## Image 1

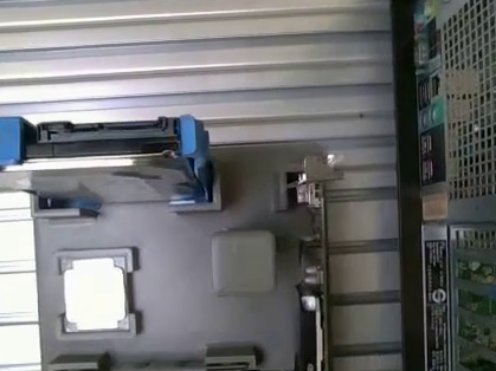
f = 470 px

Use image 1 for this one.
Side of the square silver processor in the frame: left.
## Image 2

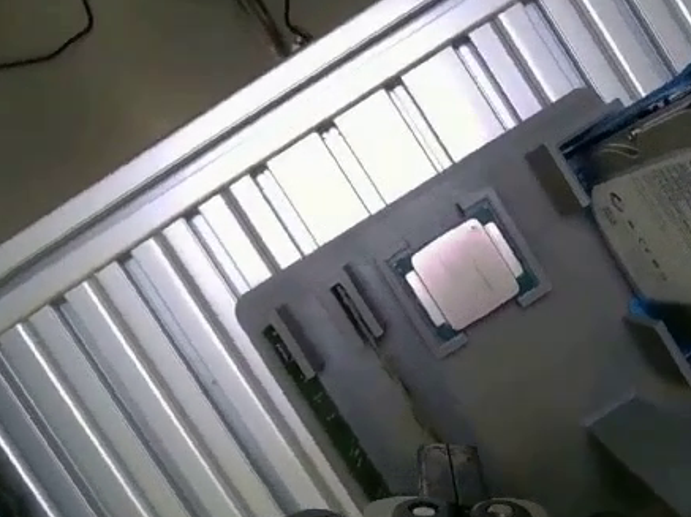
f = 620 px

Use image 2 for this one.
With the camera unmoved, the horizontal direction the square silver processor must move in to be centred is left.
